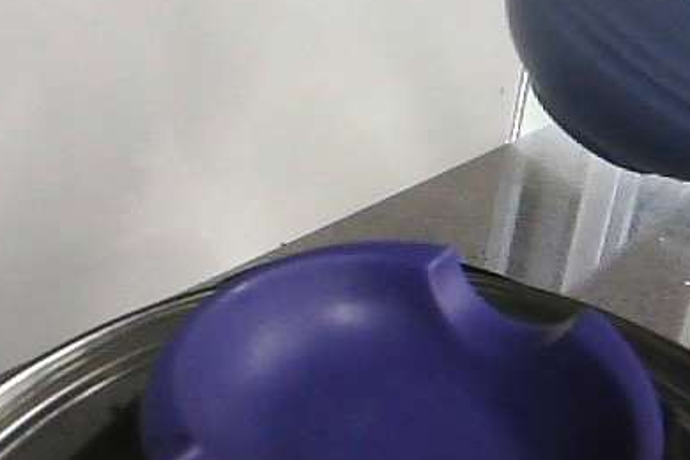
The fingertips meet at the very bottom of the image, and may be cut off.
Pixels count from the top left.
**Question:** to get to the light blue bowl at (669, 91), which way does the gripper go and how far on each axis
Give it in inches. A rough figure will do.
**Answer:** 3 inches right, 0 inches up, 6 inches forward

